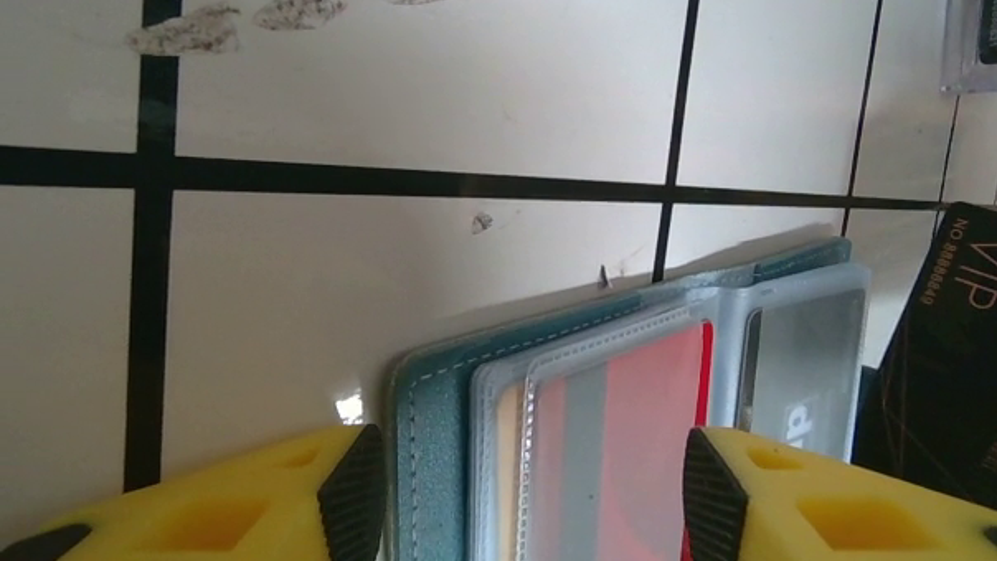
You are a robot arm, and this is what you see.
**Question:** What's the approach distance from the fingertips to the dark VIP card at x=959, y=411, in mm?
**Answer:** The dark VIP card at x=959, y=411 is 70 mm ahead.

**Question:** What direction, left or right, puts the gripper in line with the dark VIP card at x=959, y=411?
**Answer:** Right.

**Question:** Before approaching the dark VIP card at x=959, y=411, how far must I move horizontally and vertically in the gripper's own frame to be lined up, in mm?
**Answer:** Shift 120 mm right and 57 mm down.

